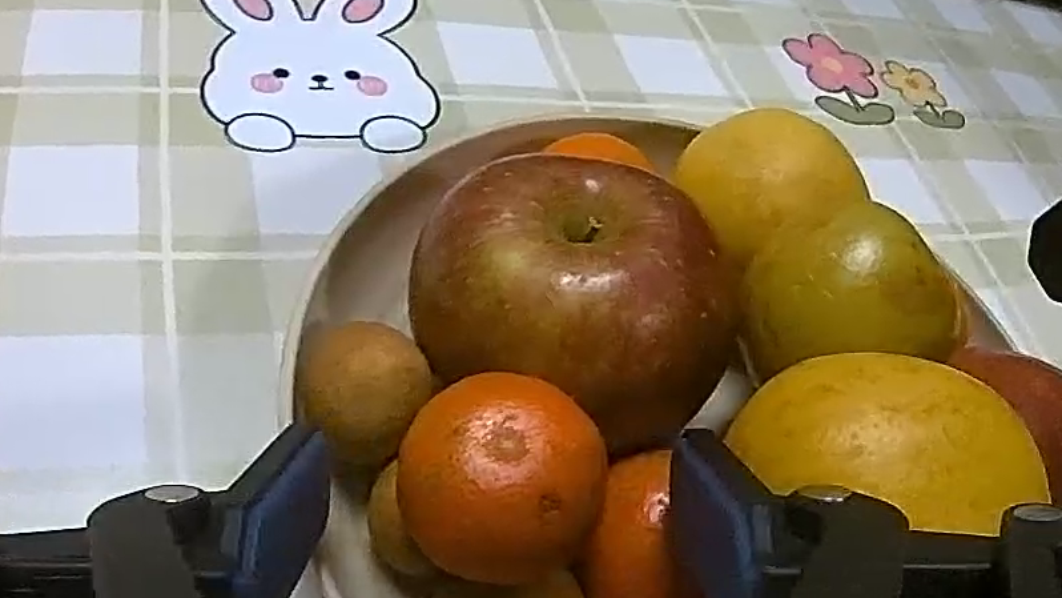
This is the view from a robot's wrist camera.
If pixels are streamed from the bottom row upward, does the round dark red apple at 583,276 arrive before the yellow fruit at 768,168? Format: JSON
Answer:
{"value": "yes"}
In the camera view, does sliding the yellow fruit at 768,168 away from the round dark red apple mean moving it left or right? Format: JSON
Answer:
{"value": "right"}
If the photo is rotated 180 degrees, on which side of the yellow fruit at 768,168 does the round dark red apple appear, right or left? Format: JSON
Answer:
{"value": "right"}
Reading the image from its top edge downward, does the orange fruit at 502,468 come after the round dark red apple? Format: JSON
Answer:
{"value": "yes"}
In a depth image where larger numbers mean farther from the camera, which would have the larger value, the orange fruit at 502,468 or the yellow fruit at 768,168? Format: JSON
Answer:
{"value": "the yellow fruit"}
